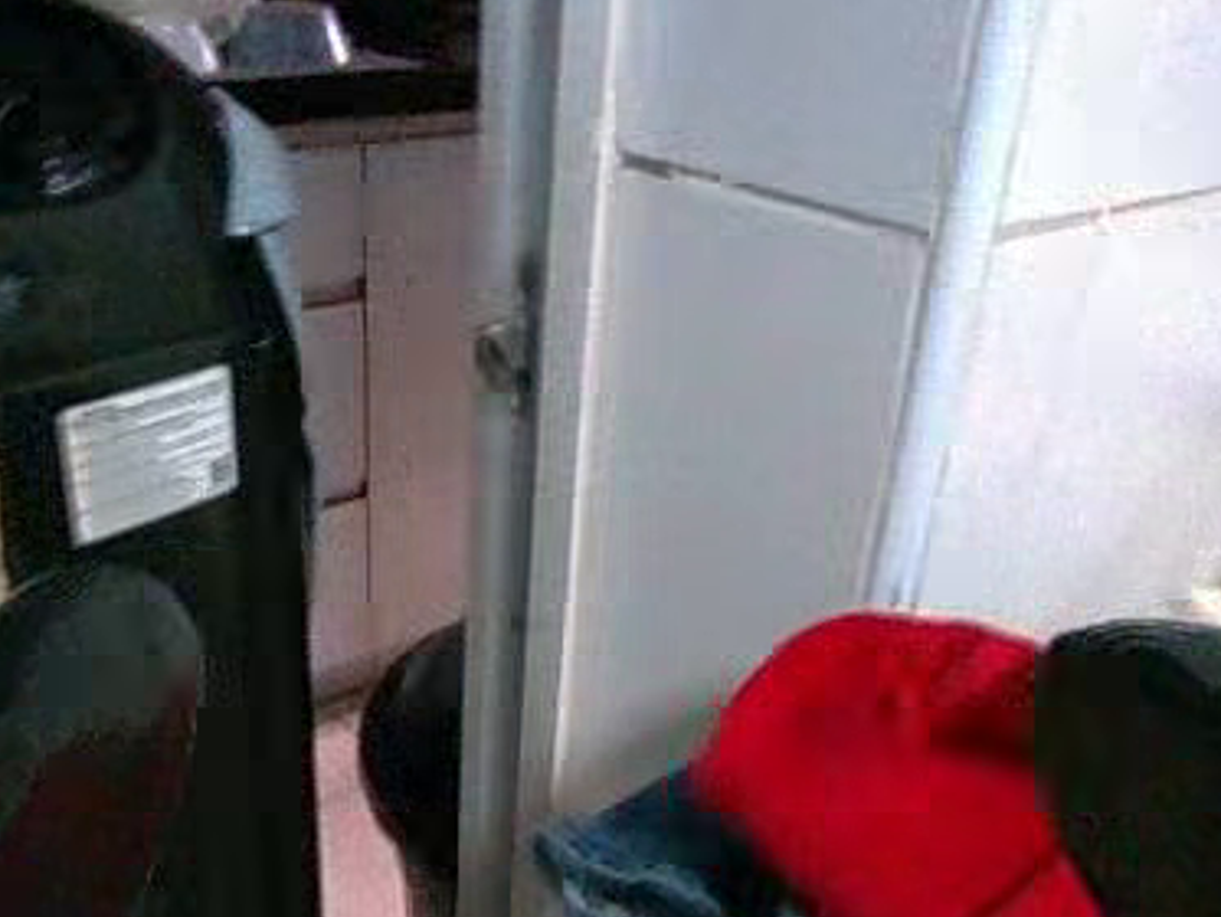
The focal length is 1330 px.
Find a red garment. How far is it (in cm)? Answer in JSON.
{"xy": [941, 908], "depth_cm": 23.8}
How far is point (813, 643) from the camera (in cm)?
29.7
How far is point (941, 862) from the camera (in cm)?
24.6
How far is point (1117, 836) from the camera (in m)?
0.092
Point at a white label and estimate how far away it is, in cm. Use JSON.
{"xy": [145, 447], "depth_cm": 40.5}
